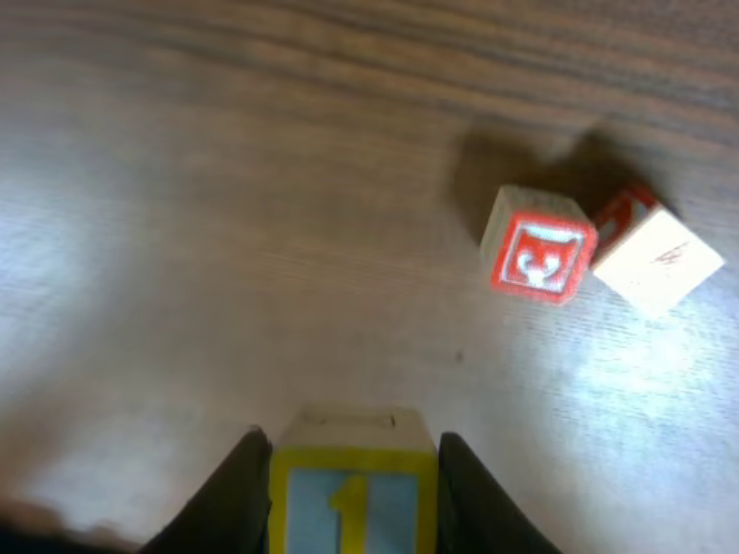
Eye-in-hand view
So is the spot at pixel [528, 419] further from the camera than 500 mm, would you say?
No.

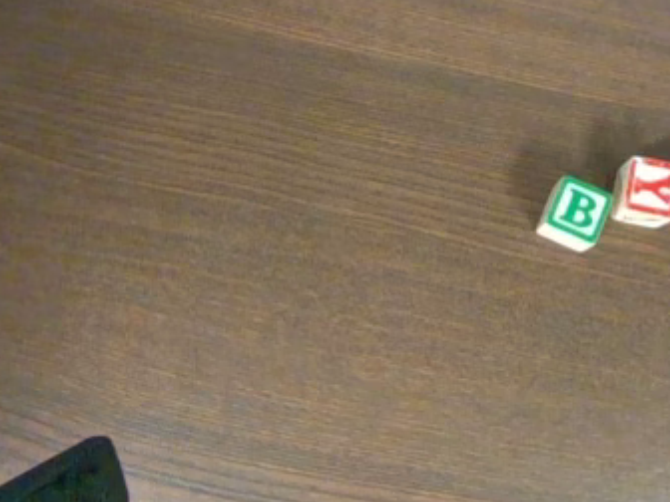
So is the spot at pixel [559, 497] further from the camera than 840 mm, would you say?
No.

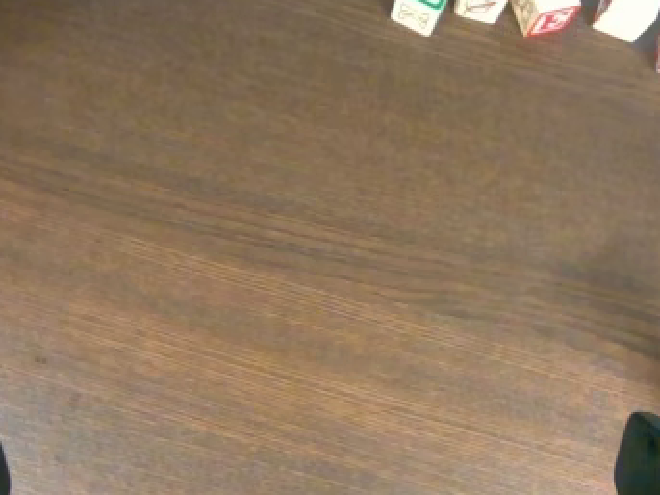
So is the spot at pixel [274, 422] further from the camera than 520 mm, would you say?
No.

